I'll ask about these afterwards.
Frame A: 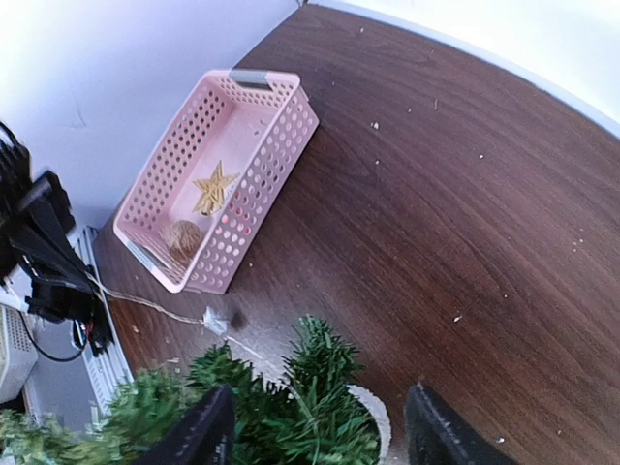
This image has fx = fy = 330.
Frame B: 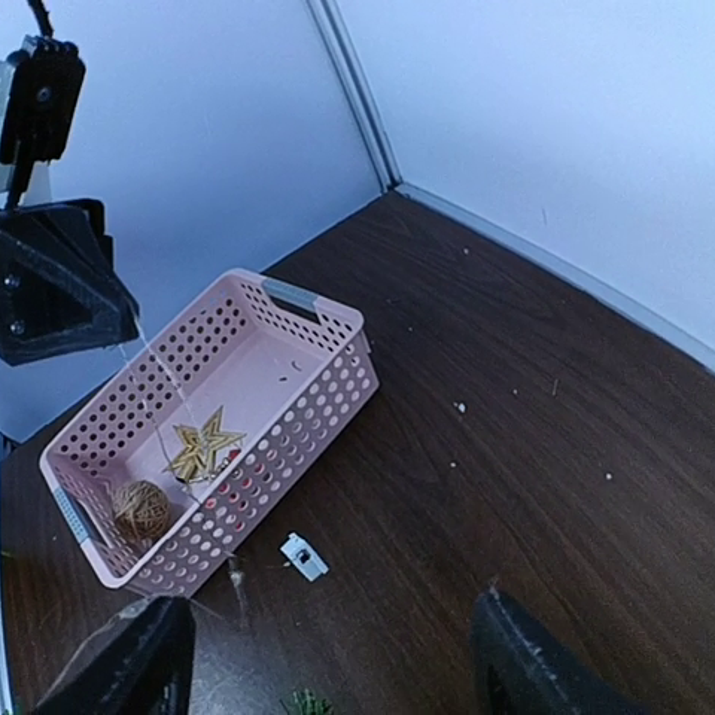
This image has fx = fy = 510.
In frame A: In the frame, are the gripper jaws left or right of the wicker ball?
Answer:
right
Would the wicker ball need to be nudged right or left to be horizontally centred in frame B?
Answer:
right
